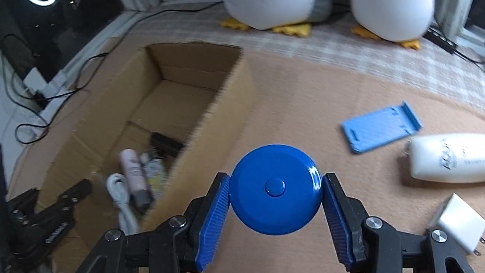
Query: To tow the white charger closer to the centre of the photo, which side of it should the rope be tied to, left or right?
Result: left
Query: If the round blue tape measure were moved to the other side of the white bottle at (457, 157), which way would it travel in the picture, left or right?
Result: right
Query: Say someone nudges the white charger straight toward the middle of the picture. Would it slide left or right?
Result: left
Query: Ignoring the half of the frame that the white bottle at (457, 157) is missing from, which half remains to look at, right or left?
Result: right
